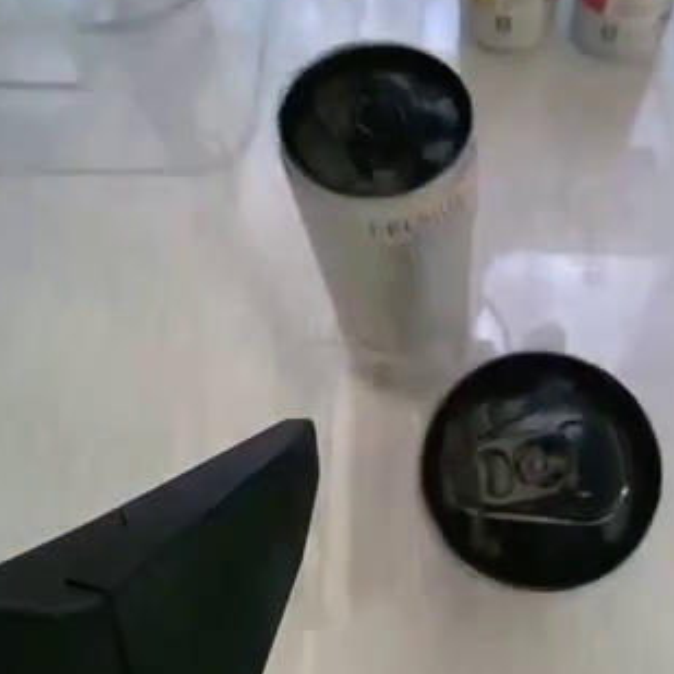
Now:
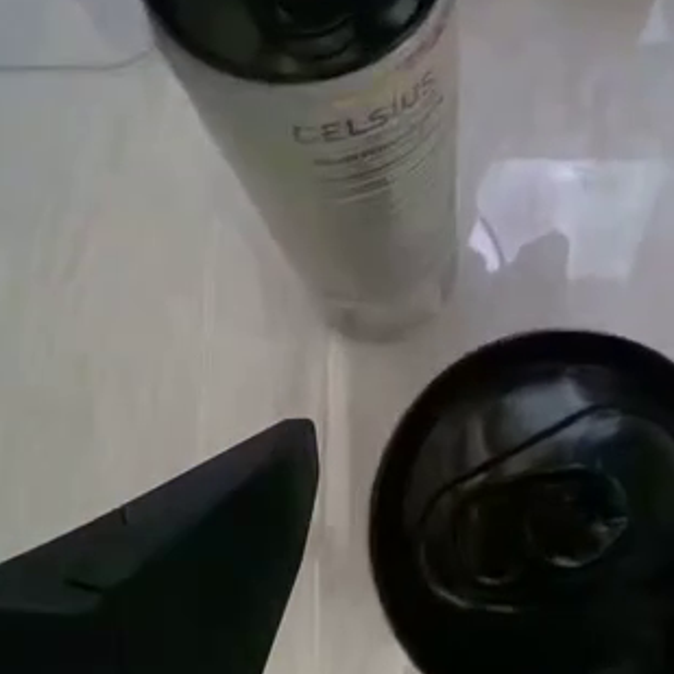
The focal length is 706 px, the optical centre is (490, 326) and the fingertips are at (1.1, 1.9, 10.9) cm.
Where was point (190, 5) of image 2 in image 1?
[309, 146]
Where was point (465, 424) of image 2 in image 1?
[478, 407]
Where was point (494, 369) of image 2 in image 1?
[494, 376]
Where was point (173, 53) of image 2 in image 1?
[294, 176]
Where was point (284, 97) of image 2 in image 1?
[365, 205]
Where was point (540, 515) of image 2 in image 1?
[527, 460]
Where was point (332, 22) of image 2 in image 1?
[398, 159]
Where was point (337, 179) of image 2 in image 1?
[393, 263]
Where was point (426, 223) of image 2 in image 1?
[450, 298]
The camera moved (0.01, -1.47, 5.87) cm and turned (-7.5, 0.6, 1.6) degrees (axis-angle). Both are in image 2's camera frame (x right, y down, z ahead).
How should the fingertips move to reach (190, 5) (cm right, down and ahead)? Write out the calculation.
Same point in image 1: (309, 146)
Lens distortion: small
With the camera's turn undone = (309, 146) rotated by (7.5, -0.6, -1.6) degrees = (287, 48)
Shift in x = 287 - 190 = 97 px
Pixels from centre = 287 - 490 = -203 px
Depth = (focal length · move right - pixels from centre · move ahead) / shift = (706 · 0.01 - (-203) · 5.87) / 97 = (7.06 - (-1191.61)) / 97 = 1198.67 / 97 = 12.4 cm
Right of the camera = (x - centre x) · depth / focal length = (190 - 490) · 12.4 / 706 = -5.3 cm
Down from the camera = (y - centre y) · depth / focal length = (5 - 326) · 12.4 / 706 = -5.6 cm
Offset = (right, down, depth) - fingertips = (-5.3, -5.6, 12.4) - (1.1, 1.9, 10.9) = (-6.4, -7.5, 1.5) cm
Between the fingers? no
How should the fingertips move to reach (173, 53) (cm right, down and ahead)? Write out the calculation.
Same point in image 1: (294, 176)
Lens distortion: small
With the camera's turn undone = (294, 176) rotated by (7.5, -0.6, -1.6) degrees = (273, 81)
Shift in x = 273 - 173 = 100 px
Pixels from centre = 273 - 490 = -217 px
Depth = (focal length · move right - pixels from centre · move ahead) / shift = (706 · 0.01 - (-217) · 5.87) / 100 = (7.06 - (-1273.79)) / 100 = 1280.85 / 100 = 12.8 cm
Right of the camera = (x - centre x) · depth / focal length = (173 - 490) · 12.8 / 706 = -5.7 cm
Down from the camera = (y - centre y) · depth / focal length = (53 - 326) · 12.8 / 706 = -4.9 cm
Offset = (right, down, depth) - fingertips = (-5.7, -4.9, 12.8) - (1.1, 1.9, 10.9) = (-6.8, -6.8, 1.9) cm
Between the fingers? no
